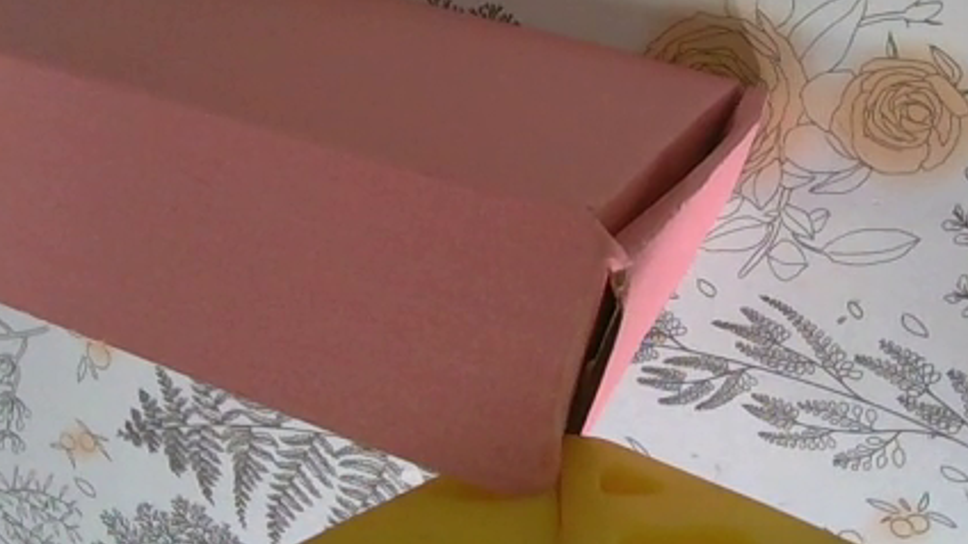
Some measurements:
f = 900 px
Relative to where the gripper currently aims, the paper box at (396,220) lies 0.016 metres to the left and 0.029 metres up.
